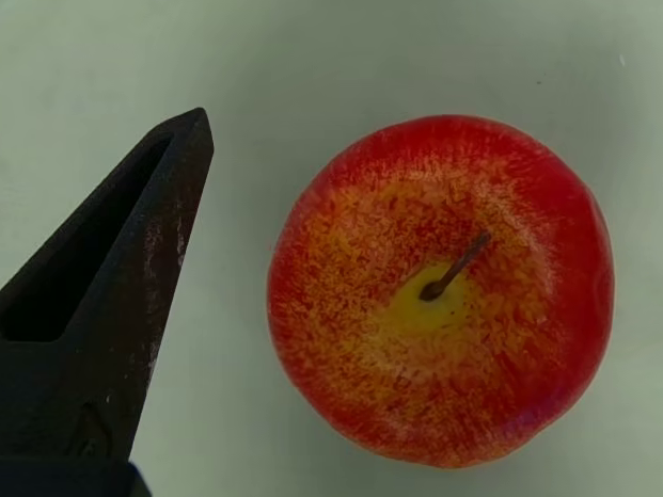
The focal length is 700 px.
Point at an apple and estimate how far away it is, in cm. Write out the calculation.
Position in the image: (438, 297)
Opposite edges: (320, 414), (567, 167)
Size in the image = √((567 - 320)² + (414 - 167)²) = 349 px
True size ≈ 7.2 cm
Depth = focal length × true size / size in the image = 700 × 7.2 / 349 = 14.4 cm
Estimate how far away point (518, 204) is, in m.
0.137
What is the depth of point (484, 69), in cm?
21.7
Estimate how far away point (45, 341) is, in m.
0.071
